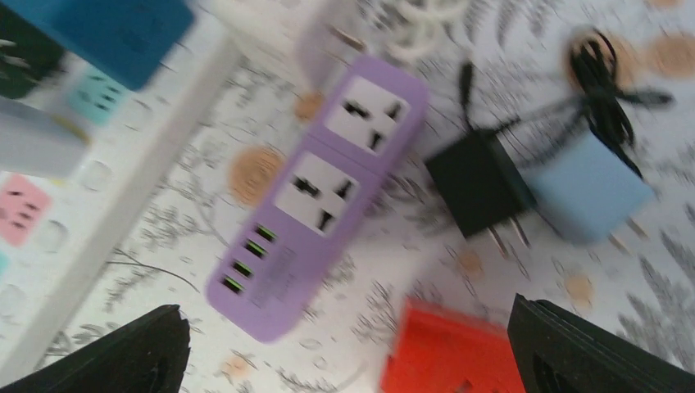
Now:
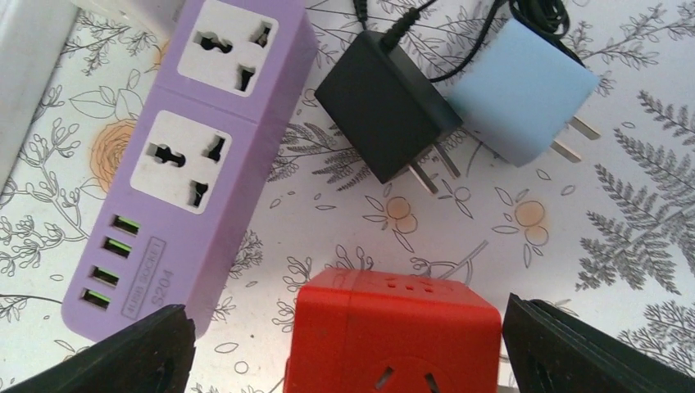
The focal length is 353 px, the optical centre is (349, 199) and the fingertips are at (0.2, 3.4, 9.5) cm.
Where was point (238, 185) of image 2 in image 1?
[356, 220]
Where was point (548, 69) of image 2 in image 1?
[613, 175]
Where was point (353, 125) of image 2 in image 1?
[451, 190]
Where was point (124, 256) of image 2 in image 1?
[259, 257]
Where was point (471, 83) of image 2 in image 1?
[549, 175]
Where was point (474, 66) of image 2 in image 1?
[553, 163]
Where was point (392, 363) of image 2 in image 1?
[470, 378]
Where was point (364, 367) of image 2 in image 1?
[448, 378]
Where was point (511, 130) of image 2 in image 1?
[576, 219]
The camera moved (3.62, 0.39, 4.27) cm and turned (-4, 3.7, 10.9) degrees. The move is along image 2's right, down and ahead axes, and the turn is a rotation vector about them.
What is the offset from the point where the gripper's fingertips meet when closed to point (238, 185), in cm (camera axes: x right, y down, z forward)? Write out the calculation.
In image 1: (356, 220)
Lens distortion: small
Corrected for the turn = (356, 220) rotated by (4, -3.7, -10.9) degrees = (335, 196)
Disparity in x = 335 − 238 = 97 px
Pixels from centre = 335 − 349 = -14 px
Depth = (focal length × move right − pixels from centre × move ahead) ÷ disparity = (353 × 3.62 − (-14) × 4.27) ÷ 97 = (1277.86 − (-59.78)) ÷ 97 = 1337.64 ÷ 97 = 13.8 cm
Right of the camera = (x − centre x) × depth ÷ focal length = (238 − 349) × 13.8 ÷ 353 = -4.3 cm
Down from the camera = (y − centre y) × depth ÷ focal length = (185 − 199) × 13.8 ÷ 353 = -0.5 cm
Offset = (right, down, depth) − fingertips = (-4.3, -0.5, 13.8) − (0.2, 3.4, 9.5) = (-4.5, -3.9, 4.3) cm
Is that point where the fingertips would close? no
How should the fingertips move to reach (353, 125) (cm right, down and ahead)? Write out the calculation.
In image 1: (451, 190)
Lens distortion: small
Corrected for the turn = (451, 190) rotated by (4, -3.7, -10.9) degrees = (422, 149)
Disparity in x = 422 − 353 = 69 px
Pixels from centre = 422 − 349 = 73 px
Depth = (focal length × move right − pixels from centre × move ahead) ÷ disparity = (353 × 3.62 − 73 × 4.27) ÷ 69 = (1277.86 − 311.71) ÷ 69 = 966.15 ÷ 69 = 14.0 cm
Right of the camera = (x − centre x) × depth ÷ focal length = (353 − 349) × 14.0 ÷ 353 = 0.2 cm
Down from the camera = (y − centre y) × depth ÷ focal length = (125 − 199) × 14.0 ÷ 353 = -2.9 cm
Offset = (right, down, depth) − fingertips = (0.2, -2.9, 14.0) − (0.2, 3.4, 9.5) = (0.0, -6.3, 4.5) cm
Is that point where the fingertips would close? no
